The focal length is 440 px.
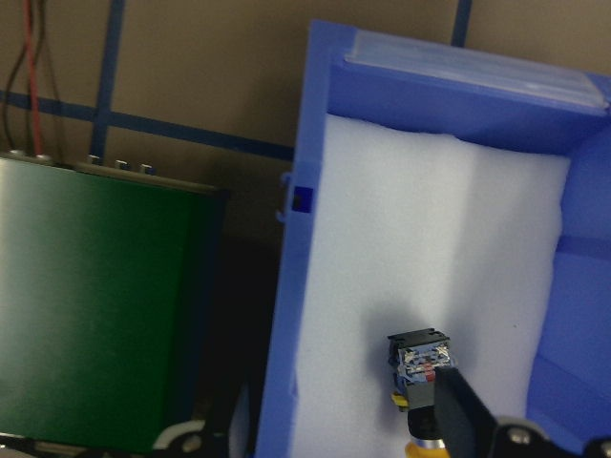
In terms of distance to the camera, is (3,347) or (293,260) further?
(3,347)

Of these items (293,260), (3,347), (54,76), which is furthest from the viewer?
(54,76)

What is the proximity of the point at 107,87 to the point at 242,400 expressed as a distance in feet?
0.834

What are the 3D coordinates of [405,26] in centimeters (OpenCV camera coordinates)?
(7.1, -14.8, 32.4)

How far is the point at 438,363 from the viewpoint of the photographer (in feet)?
0.938

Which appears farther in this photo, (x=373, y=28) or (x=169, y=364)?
(x=373, y=28)

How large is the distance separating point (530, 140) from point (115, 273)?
278 mm

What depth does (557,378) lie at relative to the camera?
29.7 cm

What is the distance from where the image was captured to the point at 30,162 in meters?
0.238

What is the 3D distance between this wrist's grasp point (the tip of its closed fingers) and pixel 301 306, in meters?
0.041

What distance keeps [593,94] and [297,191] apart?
211 millimetres

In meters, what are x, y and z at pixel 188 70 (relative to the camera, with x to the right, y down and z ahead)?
(-0.083, -0.112, 0.311)

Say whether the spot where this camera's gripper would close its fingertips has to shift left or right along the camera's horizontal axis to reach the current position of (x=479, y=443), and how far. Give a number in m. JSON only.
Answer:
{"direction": "right", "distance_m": 0.032}

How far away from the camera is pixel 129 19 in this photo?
0.996ft

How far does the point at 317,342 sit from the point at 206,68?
0.681 feet

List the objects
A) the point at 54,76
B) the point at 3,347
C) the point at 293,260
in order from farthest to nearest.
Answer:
the point at 54,76 → the point at 3,347 → the point at 293,260

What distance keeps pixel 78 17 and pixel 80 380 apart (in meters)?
0.236

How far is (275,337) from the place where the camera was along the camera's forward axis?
18.8 centimetres

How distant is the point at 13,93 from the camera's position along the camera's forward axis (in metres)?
0.299

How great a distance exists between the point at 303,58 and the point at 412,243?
0.153 m

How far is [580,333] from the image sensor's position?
28.2 centimetres

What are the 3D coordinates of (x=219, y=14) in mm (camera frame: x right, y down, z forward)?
(-62, -151, 311)

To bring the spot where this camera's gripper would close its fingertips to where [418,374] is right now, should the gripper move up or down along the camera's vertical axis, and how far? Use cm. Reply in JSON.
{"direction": "down", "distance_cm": 3.5}

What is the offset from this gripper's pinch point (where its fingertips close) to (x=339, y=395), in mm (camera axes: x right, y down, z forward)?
(11, 60, 153)

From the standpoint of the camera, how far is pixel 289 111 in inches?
12.52

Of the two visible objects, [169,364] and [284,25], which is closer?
[169,364]

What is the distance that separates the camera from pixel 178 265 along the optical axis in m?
0.248
